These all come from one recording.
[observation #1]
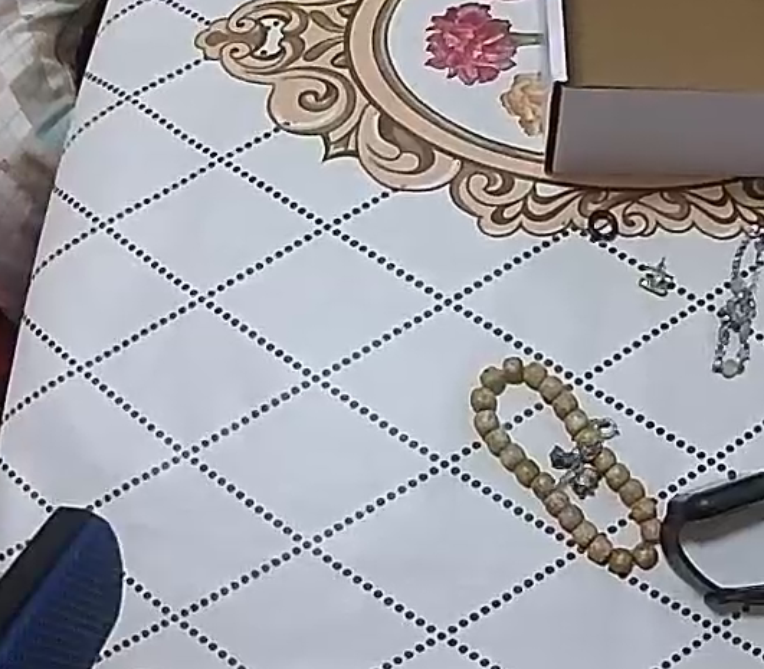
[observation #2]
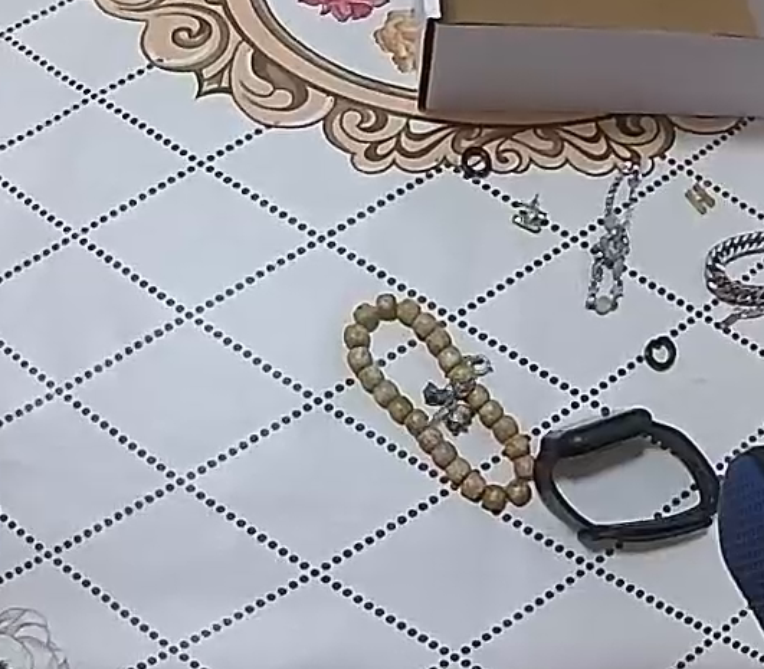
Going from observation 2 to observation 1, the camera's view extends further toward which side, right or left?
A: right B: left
B: left
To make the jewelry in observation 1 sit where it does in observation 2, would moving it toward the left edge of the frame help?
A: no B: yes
B: yes
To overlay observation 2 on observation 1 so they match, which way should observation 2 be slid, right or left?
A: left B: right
B: right
